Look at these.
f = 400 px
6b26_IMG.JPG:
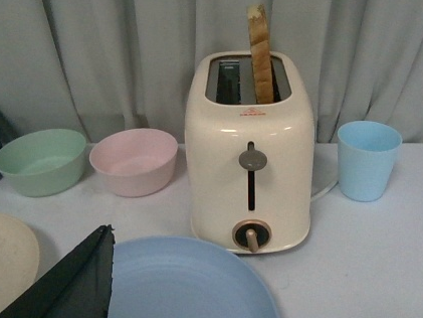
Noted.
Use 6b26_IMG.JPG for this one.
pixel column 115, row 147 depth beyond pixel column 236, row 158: 0.223 m
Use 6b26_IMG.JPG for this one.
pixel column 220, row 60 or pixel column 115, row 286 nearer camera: pixel column 115, row 286
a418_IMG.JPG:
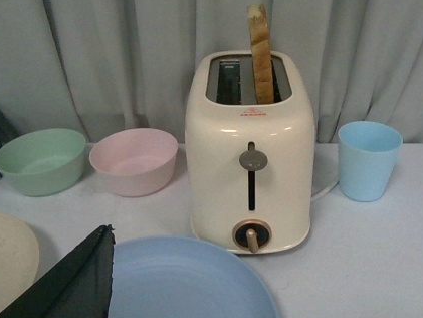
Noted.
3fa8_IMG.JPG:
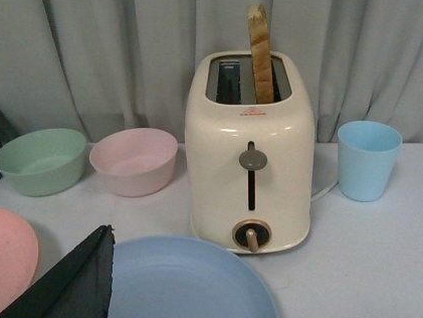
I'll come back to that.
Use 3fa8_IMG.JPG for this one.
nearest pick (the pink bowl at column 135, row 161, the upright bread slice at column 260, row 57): the upright bread slice
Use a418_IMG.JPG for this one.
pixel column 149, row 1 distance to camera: 0.481 m
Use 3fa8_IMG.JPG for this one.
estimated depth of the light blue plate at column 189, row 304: 0.389 m
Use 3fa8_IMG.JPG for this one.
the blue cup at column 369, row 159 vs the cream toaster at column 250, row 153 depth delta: 0.108 m
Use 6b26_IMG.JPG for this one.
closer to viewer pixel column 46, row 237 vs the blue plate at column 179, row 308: the blue plate at column 179, row 308
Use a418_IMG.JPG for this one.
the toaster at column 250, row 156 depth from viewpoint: 0.347 m
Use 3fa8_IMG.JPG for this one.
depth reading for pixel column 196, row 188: 0.404 m
